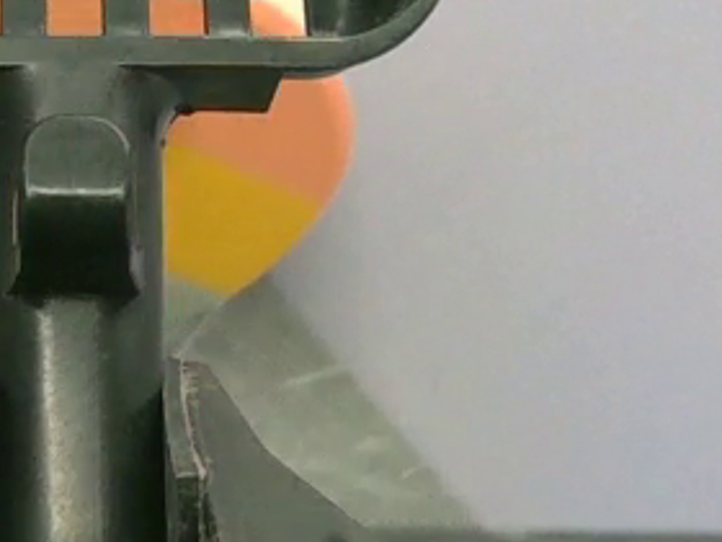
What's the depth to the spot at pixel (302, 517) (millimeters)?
The camera is 93 mm from the spot at pixel (302, 517).
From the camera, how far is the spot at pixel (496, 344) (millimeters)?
The spot at pixel (496, 344) sits about 719 mm away.
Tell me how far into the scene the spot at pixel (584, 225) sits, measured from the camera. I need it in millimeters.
I'd say 665 mm.
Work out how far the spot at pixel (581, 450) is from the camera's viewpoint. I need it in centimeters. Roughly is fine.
72 cm or so.
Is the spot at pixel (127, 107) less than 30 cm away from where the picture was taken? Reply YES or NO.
YES.
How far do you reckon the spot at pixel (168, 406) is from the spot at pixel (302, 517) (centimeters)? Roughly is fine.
They're about 4 cm apart.
